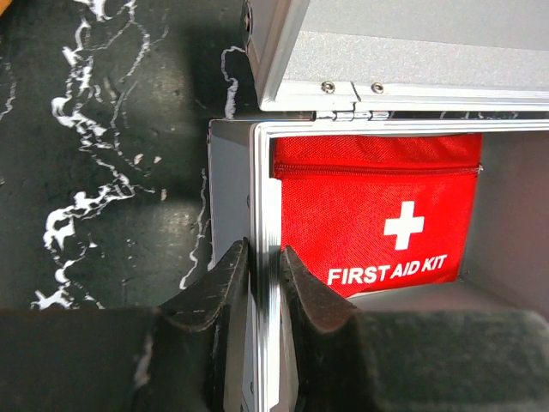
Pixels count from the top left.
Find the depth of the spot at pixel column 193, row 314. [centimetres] 7.3 cm
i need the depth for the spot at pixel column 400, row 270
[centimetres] 27.2 cm
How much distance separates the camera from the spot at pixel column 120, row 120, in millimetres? 207 mm
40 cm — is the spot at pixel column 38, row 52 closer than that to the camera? yes
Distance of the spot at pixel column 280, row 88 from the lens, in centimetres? 13.2 cm
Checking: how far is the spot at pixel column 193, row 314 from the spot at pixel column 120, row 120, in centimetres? 17.2 cm
